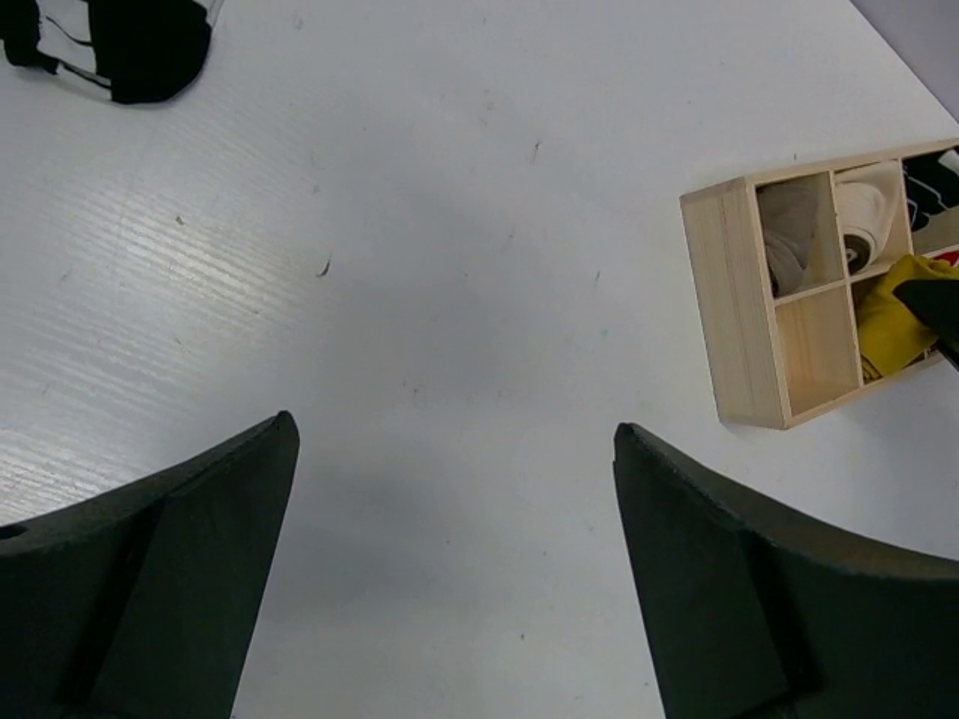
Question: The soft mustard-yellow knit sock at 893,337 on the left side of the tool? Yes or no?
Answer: No

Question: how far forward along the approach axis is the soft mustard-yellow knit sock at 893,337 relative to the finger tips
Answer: 18.6 cm

